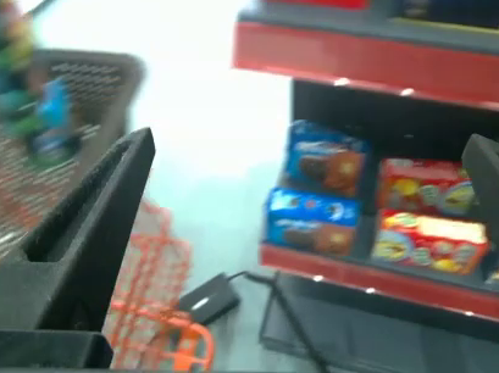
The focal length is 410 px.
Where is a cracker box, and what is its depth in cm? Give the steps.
Position in the image: (427, 241)
Edges: (377, 235), (486, 251)
Apparent size = √((486 − 377)² + (251 − 235)²) = 110 px
True size ≈ 15.1 cm
Distance from the camera = focal length × true size / apparent size = 410 × 15.1 / 110 = 56.3 cm
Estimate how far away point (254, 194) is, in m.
1.216
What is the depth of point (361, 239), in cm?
62.2
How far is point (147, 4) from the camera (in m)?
1.880
